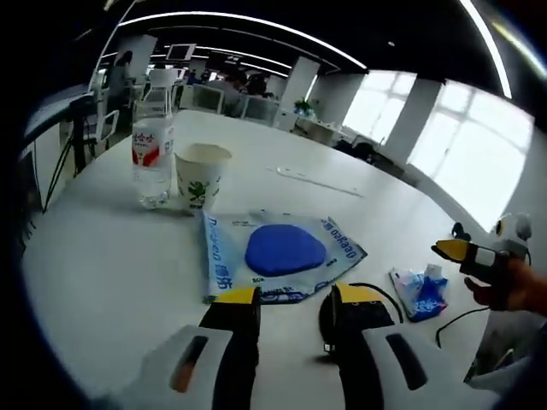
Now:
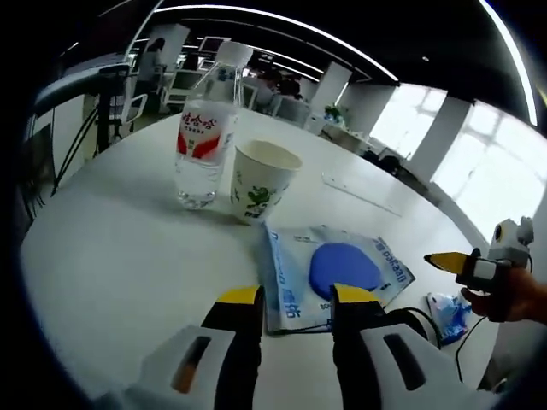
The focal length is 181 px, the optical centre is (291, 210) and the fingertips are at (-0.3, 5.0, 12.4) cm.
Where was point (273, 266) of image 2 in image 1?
[206, 245]
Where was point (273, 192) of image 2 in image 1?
[207, 184]
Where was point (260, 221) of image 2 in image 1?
[201, 211]
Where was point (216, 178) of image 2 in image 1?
[164, 180]
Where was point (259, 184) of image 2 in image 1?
[194, 179]
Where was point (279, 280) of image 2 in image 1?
[211, 257]
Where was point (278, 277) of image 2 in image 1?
[210, 254]
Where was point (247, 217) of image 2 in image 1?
[192, 209]
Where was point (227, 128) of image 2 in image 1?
[164, 138]
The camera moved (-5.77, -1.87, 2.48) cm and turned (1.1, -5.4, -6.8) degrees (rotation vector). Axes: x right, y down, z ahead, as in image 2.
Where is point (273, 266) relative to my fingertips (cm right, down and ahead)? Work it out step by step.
Match in image 1: (206, 245)
Lens distortion: too large to triangulate
Estimated depth ≈ 17.6 cm
Right of the camera ≈ -1.8 cm
Down from the camera ≈ 5.6 cm
Offset = (right, down, depth) - fingertips = (-1.8, 5.6, 17.6) - (-0.3, 5.0, 12.4) = (-1.5, 0.6, 5.2) cm
Would the fingertips close on that exact spot? no
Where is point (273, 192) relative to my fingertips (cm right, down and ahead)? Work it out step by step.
Match in image 1: (207, 184)
Lens distortion: too large to triangulate
Estimated depth ≈ 18.2 cm
Right of the camera = (x - centre x) * depth / focal length = (273 - 291) * 18.2 / 181 = -1.8 cm
Down from the camera = (y - centre y) * depth / focal length = (192 - 210) * 18.2 / 181 = -1.8 cm
Offset = (right, down, depth) - fingertips = (-1.8, -1.8, 18.2) - (-0.3, 5.0, 12.4) = (-1.5, -6.8, 5.8) cm
Would the fingertips close on that exact spot? no
